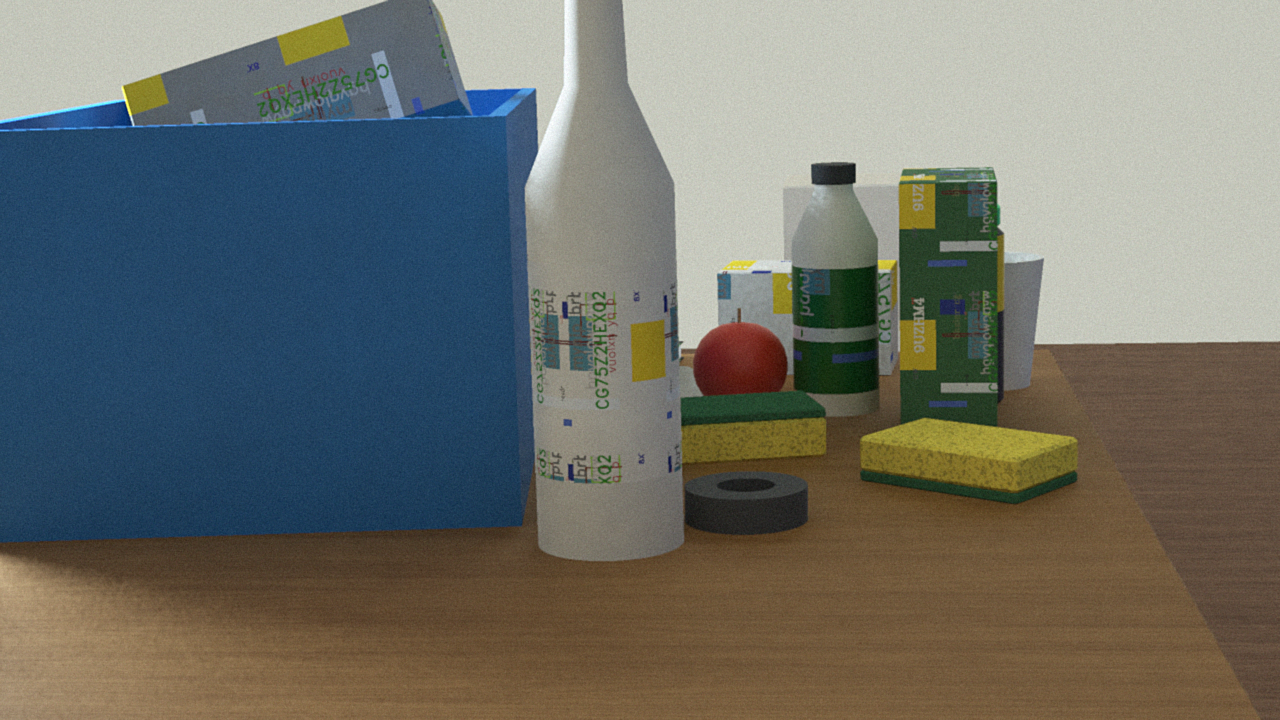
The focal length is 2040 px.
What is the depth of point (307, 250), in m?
1.074
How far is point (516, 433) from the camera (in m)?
1.092
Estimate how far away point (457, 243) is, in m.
1.074
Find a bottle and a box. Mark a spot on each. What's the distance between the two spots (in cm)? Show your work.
Bottle: at (836, 297), depth: about 135.9 cm
Box: at (948, 295), depth: about 124.1 cm
Gap across the image: about 5.7 cm
Depth gap = 135.9 - 124.1 = 11.8 cm
Distance = sqrt(gap across the image^2 + depth gap^2) = sqrt(5.7^2 + 11.8^2) = 13.1 cm
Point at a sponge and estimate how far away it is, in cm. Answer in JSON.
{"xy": [751, 427], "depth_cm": 124.0}
